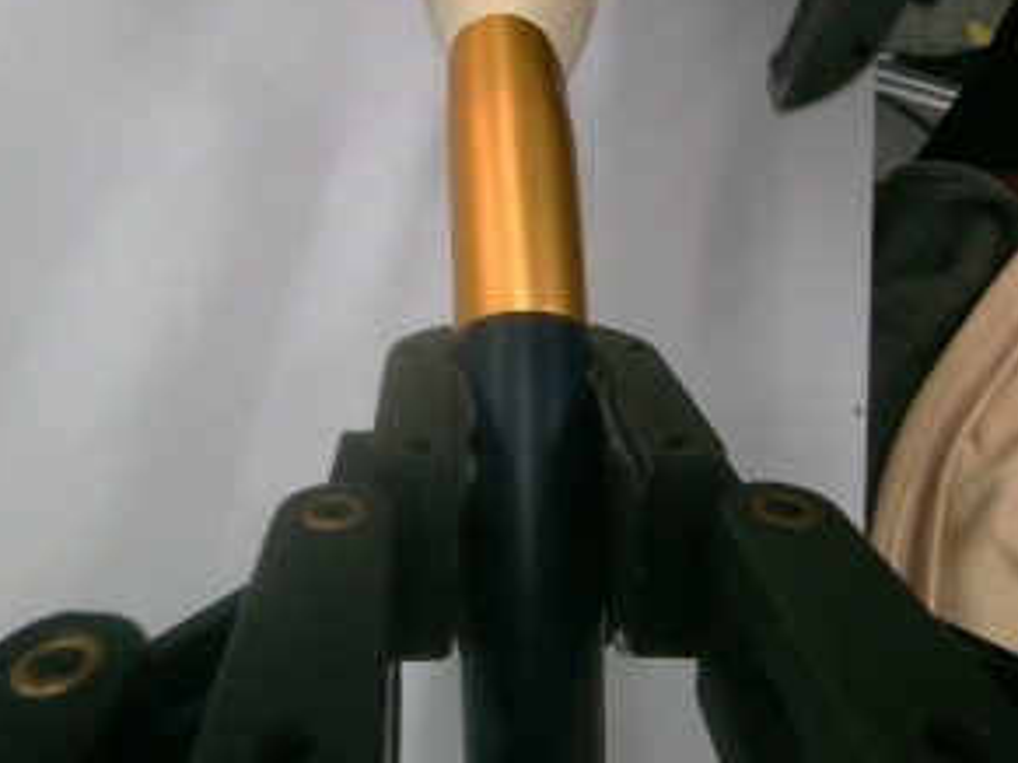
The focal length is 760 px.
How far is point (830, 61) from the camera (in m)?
0.111
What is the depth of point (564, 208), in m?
0.089
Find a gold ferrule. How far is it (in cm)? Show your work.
Position in the image: (512, 166)
Endpoints: (451, 173), (577, 165)
Size in pixels = √((577 − 451)² + (173 − 165)²) = 126 px
Real size ≈ 1.5 cm
Distance from the camera = focal length × real size ÷ size in pixels = 760 × 1.5 ÷ 126 = 9.0 cm
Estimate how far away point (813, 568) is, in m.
0.060
